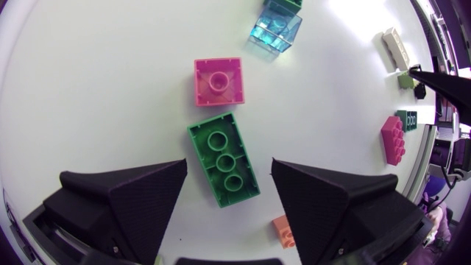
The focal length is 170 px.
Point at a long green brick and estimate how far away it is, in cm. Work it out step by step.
Position in the image: (215, 135)
Opposite edges: (203, 167), (246, 152)
Size in pixels = √((246 - 203)² + (167 - 152)²) = 46 px
Physical size ≈ 3.1 cm
Distance from the camera = focal length × physical size / size in pixels = 170 × 3.1 / 46 = 11.5 cm
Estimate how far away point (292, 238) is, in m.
0.120
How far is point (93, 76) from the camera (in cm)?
11.8
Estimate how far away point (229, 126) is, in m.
0.113
